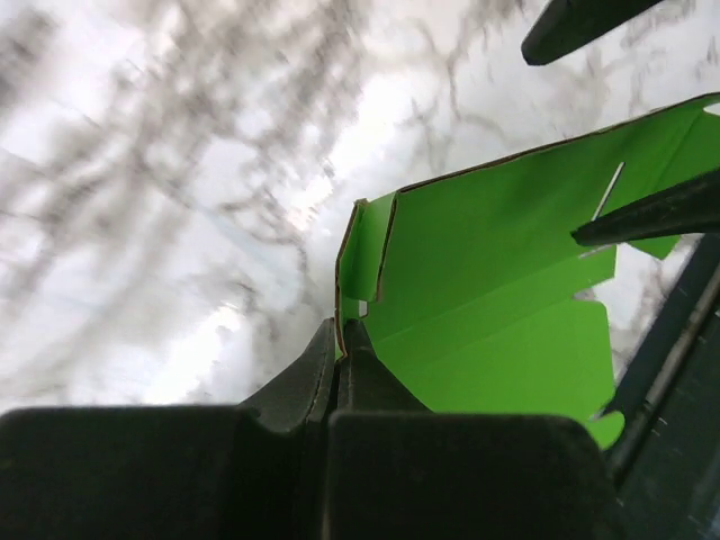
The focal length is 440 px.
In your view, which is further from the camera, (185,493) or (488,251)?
(488,251)

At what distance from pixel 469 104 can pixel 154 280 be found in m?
0.207

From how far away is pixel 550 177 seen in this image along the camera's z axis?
0.162m

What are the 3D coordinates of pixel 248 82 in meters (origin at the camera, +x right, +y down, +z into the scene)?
(-0.064, -0.108, 0.245)

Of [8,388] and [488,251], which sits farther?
[8,388]

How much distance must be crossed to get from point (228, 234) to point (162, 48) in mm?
109

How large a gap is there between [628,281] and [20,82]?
14.21 inches

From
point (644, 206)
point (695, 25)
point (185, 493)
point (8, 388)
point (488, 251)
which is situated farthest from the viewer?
point (695, 25)

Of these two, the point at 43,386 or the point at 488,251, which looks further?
the point at 43,386

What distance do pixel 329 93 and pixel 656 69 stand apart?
0.224 m

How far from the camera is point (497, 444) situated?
0.032m

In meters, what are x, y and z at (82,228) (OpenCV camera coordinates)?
(-0.143, -0.024, 0.223)

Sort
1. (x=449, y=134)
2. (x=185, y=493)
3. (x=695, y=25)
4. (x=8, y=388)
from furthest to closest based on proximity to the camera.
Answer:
(x=695, y=25) → (x=449, y=134) → (x=8, y=388) → (x=185, y=493)

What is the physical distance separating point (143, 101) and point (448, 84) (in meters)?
0.174

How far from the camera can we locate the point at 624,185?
19.3 centimetres

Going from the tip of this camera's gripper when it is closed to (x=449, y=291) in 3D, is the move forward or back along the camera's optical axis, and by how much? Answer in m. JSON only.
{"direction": "forward", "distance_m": 0.038}

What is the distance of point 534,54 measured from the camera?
0.429 ft

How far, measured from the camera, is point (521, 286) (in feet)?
0.709

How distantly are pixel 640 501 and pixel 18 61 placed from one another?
1.396ft

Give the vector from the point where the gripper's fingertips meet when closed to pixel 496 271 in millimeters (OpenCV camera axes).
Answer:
(66, -20, 46)

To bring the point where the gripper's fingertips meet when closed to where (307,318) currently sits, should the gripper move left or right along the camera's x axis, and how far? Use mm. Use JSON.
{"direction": "left", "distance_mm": 23}

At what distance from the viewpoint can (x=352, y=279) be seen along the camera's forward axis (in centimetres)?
13.5

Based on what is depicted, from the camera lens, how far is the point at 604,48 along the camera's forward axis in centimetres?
28.8

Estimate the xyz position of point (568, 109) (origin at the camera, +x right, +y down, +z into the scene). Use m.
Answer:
(0.131, -0.106, 0.279)

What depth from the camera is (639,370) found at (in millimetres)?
271

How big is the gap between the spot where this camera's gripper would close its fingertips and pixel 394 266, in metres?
0.029

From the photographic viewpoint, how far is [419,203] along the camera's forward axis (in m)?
0.136
